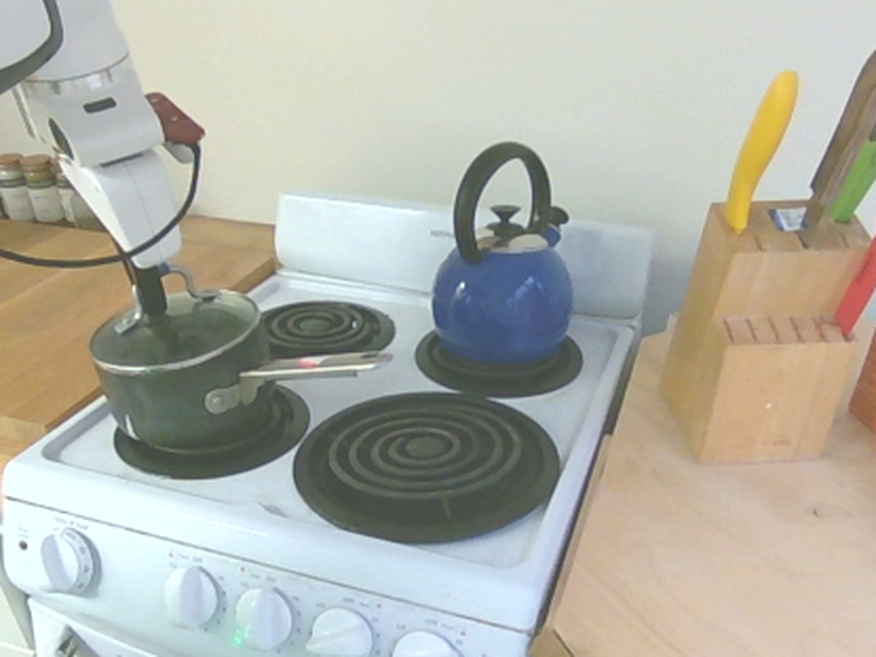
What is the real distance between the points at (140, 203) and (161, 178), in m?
0.023
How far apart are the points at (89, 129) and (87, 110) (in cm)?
1.9
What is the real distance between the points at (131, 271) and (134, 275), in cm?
0.5
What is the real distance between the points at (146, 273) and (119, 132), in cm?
16.1
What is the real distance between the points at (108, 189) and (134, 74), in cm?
9.1
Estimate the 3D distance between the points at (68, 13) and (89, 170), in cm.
9.6
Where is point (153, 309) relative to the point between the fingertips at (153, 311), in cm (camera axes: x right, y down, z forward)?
0.3, 0.0, -1.0
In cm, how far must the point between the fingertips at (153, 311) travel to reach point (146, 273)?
4.9
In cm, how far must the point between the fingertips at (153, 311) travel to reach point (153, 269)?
5.1
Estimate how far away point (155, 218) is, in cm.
58.1
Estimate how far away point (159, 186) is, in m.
0.573
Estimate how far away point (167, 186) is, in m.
0.576
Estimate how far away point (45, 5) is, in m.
0.497
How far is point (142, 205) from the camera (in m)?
0.572
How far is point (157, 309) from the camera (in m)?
0.725
